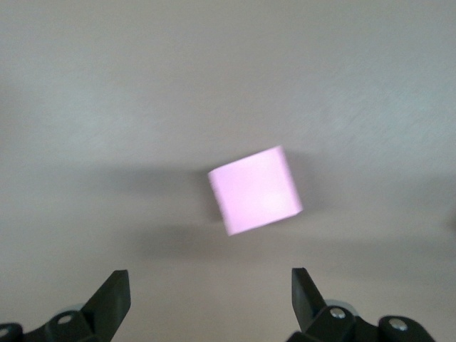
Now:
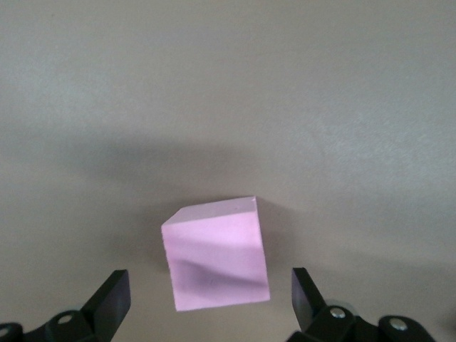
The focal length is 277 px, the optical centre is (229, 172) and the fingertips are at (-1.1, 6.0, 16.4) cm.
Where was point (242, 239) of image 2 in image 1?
[276, 179]
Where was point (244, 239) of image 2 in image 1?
[277, 179]
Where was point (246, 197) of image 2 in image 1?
[273, 147]
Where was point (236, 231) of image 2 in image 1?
[270, 174]
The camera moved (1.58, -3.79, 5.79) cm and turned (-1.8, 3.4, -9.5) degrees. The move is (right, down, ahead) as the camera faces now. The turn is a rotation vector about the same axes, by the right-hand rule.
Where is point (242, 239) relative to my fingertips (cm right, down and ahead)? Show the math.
Match in image 1: (276, 179)
Lens distortion: small
Without the rotation = (276, 179) rotated by (1.8, -3.4, 9.5) degrees = (258, 177)
Shift in y = 177 − 239 = -62 px
Pixels from centre = 177 − 172 = 5 px
Depth = (focal length × move down − pixels from centre × move ahead) ÷ shift = (277 × (-3.79) − 5 × 5.79) ÷ (-62) = (-1049.83 − 28.95) ÷ (-62) = -1078.78 ÷ (-62) = 17.4 cm
Right of the camera = (x − centre x) × depth ÷ focal length = (242 − 229) × 17.4 ÷ 277 = 0.8 cm
Down from the camera = (y − centre y) × depth ÷ focal length = (239 − 172) × 17.4 ÷ 277 = 4.2 cm
From the fingertips = (right, down, depth) − fingertips = (0.8, 4.2, 17.4) − (-1.1, 6.0, 16.4) = (1.9, -1.8, 1.0) cm
Would closing now pinch that exact spot? maybe
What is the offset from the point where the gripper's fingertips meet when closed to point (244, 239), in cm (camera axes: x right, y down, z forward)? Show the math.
Match in image 1: (277, 179)
Lens distortion: small
Without the rotation = (277, 179) rotated by (1.8, -3.4, 9.5) degrees = (259, 177)
Shift in y = 177 − 239 = -62 px
Pixels from centre = 177 − 172 = 5 px
Depth = (focal length × move down − pixels from centre × move ahead) ÷ shift = (277 × (-3.79) − 5 × 5.79) ÷ (-62) = (-1049.83 − 28.95) ÷ (-62) = -1078.78 ÷ (-62) = 17.4 cm
Right of the camera = (x − centre x) × depth ÷ focal length = (244 − 229) × 17.4 ÷ 277 = 0.9 cm
Down from the camera = (y − centre y) × depth ÷ focal length = (239 − 172) × 17.4 ÷ 277 = 4.2 cm
From the fingertips = (right, down, depth) − fingertips = (0.9, 4.2, 17.4) − (-1.1, 6.0, 16.4) = (2.0, -1.8, 1.0) cm
Would closing now pinch that exact spot? maybe
